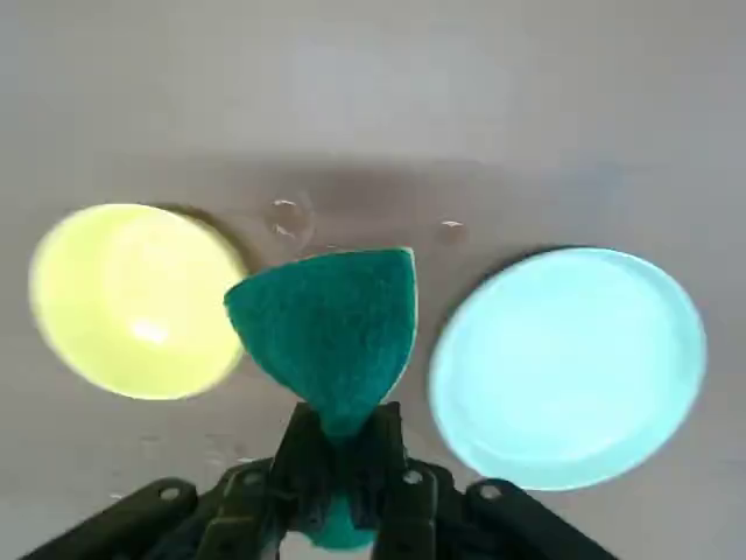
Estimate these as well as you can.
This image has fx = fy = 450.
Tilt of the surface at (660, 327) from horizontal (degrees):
26 degrees
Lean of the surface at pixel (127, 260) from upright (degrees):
79 degrees
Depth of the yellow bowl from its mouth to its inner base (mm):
39 millimeters
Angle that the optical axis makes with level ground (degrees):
73 degrees
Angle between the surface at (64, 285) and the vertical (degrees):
25 degrees
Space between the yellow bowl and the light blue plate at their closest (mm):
122 millimeters
